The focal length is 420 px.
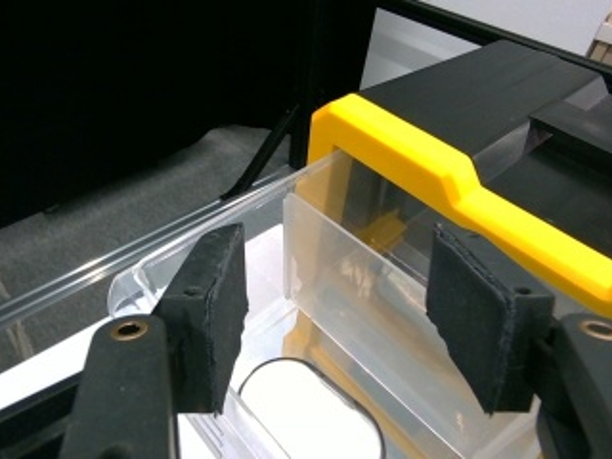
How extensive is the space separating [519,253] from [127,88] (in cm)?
131.6

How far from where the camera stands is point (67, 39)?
1.03 metres

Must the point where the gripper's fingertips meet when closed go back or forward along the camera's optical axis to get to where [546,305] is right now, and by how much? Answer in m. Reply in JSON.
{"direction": "back", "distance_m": 0.043}

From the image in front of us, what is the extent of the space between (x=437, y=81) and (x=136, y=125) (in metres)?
1.31

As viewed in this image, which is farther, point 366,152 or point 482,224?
point 366,152

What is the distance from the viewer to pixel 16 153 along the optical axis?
3.686ft

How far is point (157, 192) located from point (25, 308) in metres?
0.59

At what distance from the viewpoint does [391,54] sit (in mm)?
1350

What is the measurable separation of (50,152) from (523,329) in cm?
137.8

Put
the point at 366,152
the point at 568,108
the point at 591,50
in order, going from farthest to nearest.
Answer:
the point at 591,50, the point at 568,108, the point at 366,152

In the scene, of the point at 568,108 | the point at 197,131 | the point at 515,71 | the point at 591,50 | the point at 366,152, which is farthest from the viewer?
the point at 197,131

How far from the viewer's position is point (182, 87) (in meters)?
1.35

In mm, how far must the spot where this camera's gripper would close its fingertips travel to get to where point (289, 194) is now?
61

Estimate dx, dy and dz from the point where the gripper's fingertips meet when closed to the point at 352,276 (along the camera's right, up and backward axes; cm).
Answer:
(1.0, -1.2, -5.2)

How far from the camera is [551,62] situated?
224 millimetres

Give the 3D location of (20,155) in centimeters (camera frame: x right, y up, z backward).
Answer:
(-78.9, 20.3, -113.4)

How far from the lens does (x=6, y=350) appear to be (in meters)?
1.09

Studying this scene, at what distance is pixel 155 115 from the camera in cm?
134.9

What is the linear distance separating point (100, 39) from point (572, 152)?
1.22m

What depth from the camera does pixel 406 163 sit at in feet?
0.50

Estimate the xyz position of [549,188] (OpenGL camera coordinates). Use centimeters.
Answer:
(9.0, 1.5, -15.3)

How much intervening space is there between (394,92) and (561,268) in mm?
98

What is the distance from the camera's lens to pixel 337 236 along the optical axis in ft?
0.51

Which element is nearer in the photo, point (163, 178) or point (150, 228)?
point (150, 228)

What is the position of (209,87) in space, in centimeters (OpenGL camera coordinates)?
(-33.2, 49.1, -142.7)

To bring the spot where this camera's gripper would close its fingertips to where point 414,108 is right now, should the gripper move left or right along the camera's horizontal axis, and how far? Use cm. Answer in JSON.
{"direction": "right", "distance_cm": 3.7}

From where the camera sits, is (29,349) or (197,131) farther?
(197,131)
